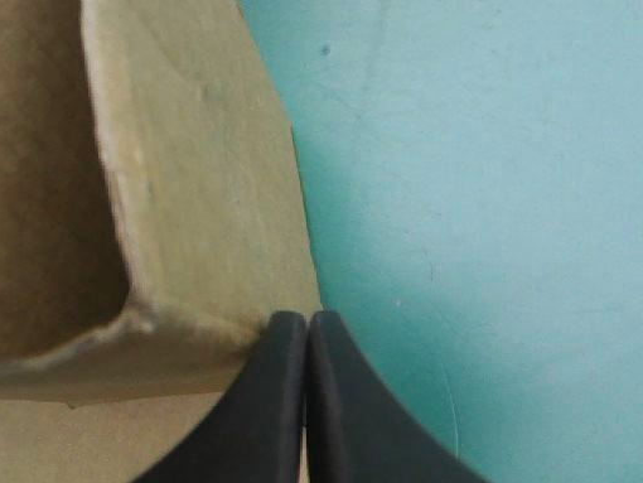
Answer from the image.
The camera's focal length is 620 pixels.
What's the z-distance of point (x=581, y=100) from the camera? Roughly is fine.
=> I'd estimate 24 centimeters.
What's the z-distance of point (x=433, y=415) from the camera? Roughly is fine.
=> I'd estimate 24 centimeters.
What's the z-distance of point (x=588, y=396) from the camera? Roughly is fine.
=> I'd estimate 23 centimeters.
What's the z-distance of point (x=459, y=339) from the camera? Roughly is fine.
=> I'd estimate 24 centimeters.
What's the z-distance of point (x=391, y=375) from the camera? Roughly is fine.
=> I'd estimate 24 centimeters.
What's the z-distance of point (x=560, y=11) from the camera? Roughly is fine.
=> I'd estimate 25 centimeters.
